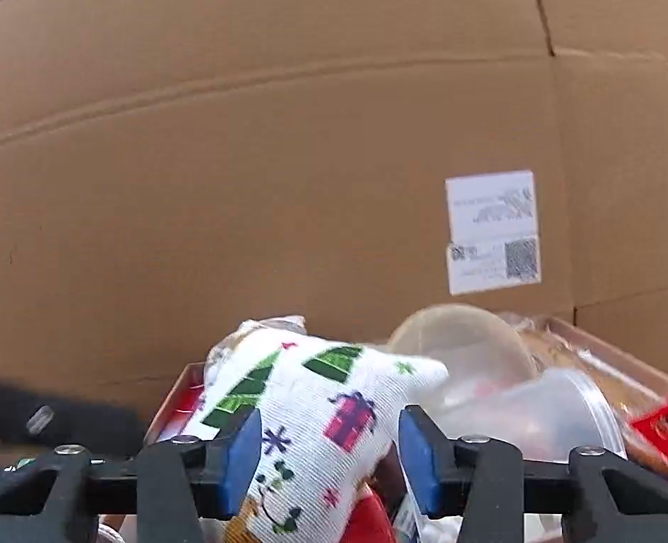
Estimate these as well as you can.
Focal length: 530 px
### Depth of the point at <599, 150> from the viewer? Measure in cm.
Depth: 40 centimeters.

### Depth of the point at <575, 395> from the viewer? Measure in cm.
Depth: 17 centimeters.

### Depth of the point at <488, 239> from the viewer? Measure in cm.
Depth: 41 centimeters.

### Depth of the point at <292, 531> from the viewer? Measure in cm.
Depth: 16 centimeters.

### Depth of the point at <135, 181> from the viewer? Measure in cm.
Depth: 38 centimeters.

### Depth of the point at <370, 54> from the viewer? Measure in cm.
Depth: 38 centimeters.

